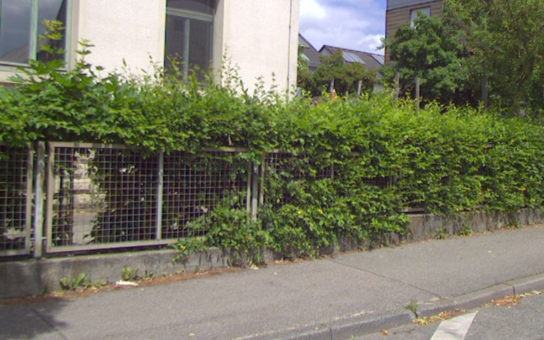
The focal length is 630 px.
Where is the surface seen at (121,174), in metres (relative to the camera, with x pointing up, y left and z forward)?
(-0.04, 1.56, 6.60)

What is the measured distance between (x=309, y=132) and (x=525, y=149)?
447 centimetres

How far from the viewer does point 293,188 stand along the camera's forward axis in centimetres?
724

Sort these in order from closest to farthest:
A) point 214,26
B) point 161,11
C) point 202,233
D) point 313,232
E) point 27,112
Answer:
point 27,112
point 202,233
point 313,232
point 161,11
point 214,26

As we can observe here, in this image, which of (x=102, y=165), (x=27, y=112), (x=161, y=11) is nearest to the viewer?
(x=27, y=112)

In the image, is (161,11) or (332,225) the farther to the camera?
(161,11)

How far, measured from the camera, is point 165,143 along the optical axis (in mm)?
6179

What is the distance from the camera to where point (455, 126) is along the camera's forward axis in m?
9.15

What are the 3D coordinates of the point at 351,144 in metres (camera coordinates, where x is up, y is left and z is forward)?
(0.34, -1.10, 8.71)

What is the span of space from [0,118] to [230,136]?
2.35 meters

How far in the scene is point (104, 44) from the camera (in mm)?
10242

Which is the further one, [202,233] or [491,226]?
[491,226]

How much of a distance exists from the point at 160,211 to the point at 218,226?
0.73 metres

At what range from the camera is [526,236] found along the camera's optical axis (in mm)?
8819

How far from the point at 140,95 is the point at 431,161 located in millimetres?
4959

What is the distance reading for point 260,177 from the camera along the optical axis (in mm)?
6962

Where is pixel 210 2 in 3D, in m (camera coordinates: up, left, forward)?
(3.01, 1.15, 11.72)

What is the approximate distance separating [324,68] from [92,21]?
86.3 ft

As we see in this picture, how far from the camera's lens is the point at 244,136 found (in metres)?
7.10

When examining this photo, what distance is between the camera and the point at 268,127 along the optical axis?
6.98 metres

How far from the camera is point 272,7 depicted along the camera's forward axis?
12257 mm

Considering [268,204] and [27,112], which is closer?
[27,112]

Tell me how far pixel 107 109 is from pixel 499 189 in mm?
6168
